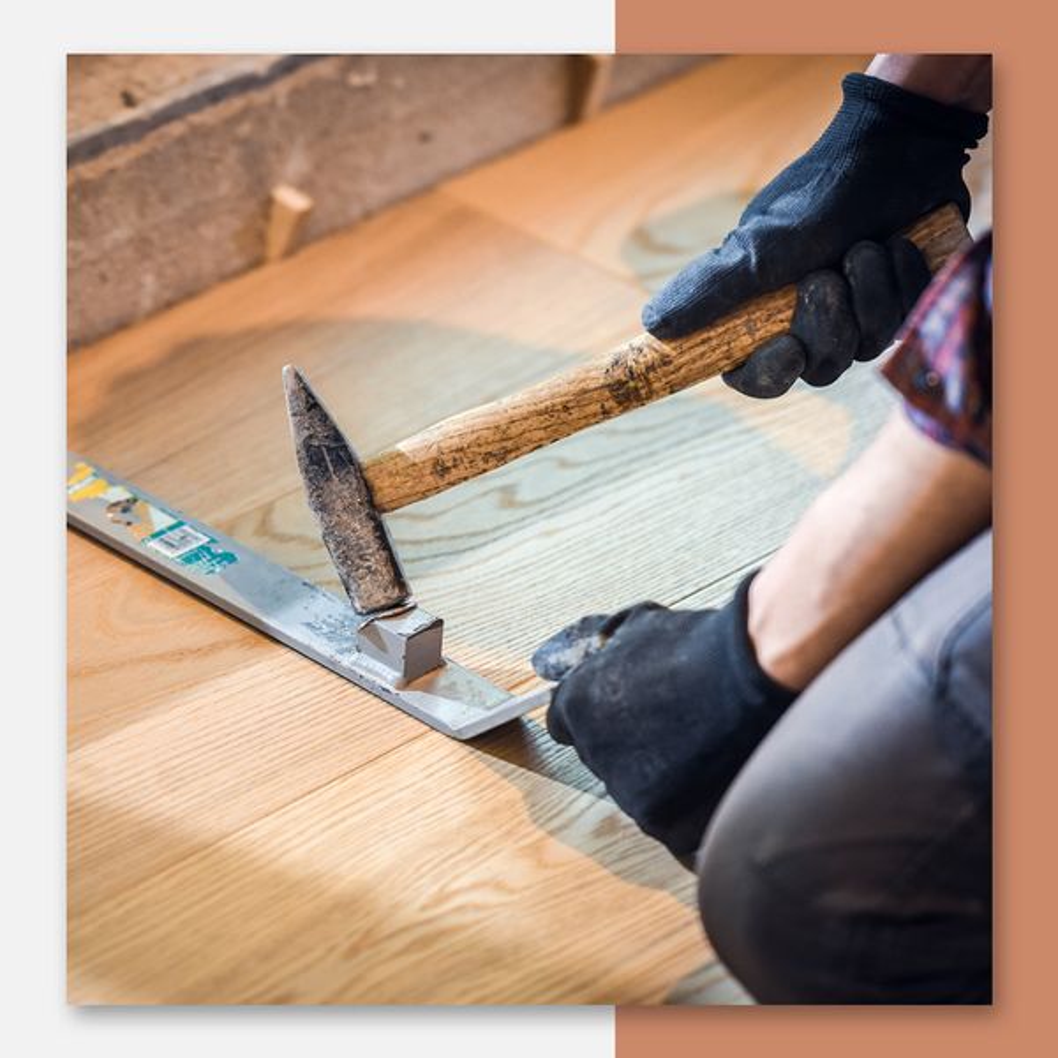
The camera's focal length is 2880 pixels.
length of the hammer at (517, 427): 0.32 m
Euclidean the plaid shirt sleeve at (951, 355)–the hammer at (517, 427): 0.23 m
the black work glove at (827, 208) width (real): 0.09 m
